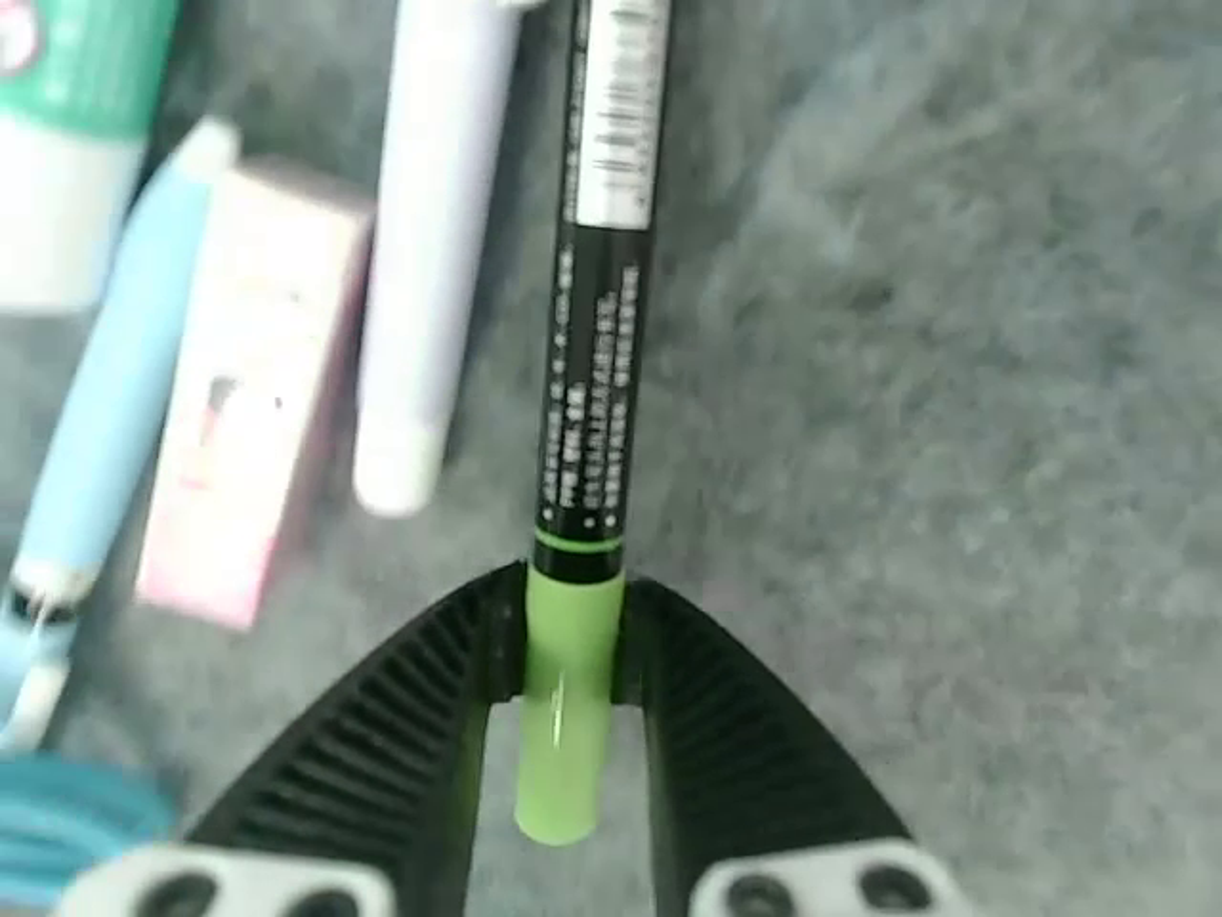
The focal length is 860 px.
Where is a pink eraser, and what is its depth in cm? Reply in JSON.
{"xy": [239, 381], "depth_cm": 10.7}
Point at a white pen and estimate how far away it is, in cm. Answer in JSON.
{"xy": [445, 232], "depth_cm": 10.4}
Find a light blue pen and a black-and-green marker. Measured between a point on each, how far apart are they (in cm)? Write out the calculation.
Light blue pen: at (117, 381), depth: about 11.3 cm
Black-and-green marker: at (594, 325), depth: about 10.3 cm
Difference in the image plane: about 6.3 cm
Depth difference = 11.3 - 10.3 = 1.0 cm
Distance = sqrt(difference in the image plane^2 + depth difference^2) = sqrt(6.3^2 + 1.0^2) = 6.4 cm
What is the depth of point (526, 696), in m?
0.126
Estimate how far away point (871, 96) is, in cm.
10.1
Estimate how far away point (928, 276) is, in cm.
11.1
